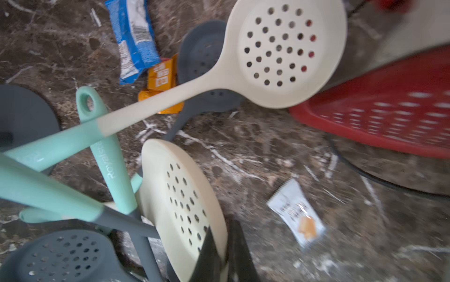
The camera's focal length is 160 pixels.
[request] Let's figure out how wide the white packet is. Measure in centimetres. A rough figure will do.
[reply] roughly 4 centimetres
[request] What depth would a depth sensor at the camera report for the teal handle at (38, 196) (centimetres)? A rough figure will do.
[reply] Depth: 10 centimetres.
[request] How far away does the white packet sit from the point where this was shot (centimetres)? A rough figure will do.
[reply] About 23 centimetres from the camera.
